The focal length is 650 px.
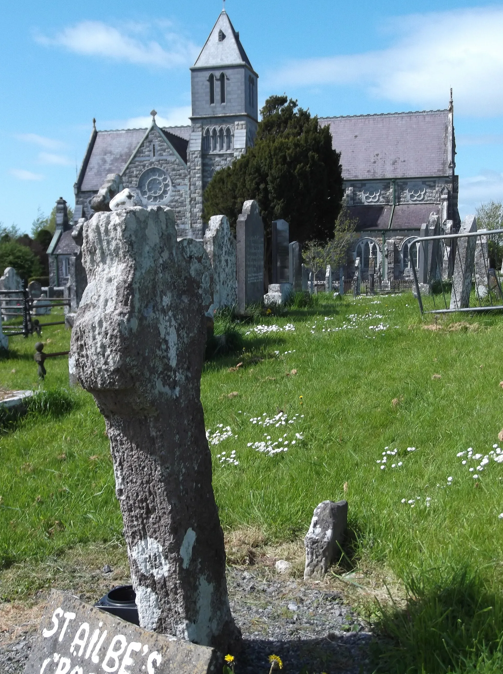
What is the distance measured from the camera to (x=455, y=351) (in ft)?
23.1

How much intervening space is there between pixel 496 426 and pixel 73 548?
309cm

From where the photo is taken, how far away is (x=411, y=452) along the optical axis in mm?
4731

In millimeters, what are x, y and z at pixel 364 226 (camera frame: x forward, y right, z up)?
(42303, 7281, 7140)

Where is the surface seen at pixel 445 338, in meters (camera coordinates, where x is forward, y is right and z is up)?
(7.77, 2.30, -0.01)

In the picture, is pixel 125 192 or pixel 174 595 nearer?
pixel 174 595

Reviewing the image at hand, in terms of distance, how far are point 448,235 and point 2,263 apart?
3756 centimetres

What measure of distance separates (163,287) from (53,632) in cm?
150

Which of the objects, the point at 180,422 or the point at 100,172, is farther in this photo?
the point at 100,172

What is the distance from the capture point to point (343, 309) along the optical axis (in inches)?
485

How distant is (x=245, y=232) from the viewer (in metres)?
12.5

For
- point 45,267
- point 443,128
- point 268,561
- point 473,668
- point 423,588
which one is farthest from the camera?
point 45,267

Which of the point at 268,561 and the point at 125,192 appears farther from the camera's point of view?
the point at 125,192

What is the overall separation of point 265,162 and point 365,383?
25368 mm

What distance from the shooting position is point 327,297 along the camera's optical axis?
15694 millimetres

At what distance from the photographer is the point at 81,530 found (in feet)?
14.2

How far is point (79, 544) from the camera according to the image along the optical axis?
4.19m

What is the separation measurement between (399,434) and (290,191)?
2632cm

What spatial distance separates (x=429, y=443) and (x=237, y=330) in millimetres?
4923

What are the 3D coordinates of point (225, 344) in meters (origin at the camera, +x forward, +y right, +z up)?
(8.85, -0.36, -0.11)

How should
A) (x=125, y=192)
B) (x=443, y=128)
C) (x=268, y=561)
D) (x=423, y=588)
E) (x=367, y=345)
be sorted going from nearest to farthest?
(x=423, y=588) → (x=268, y=561) → (x=125, y=192) → (x=367, y=345) → (x=443, y=128)

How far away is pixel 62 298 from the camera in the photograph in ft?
57.8

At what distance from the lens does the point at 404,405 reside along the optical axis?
5636mm
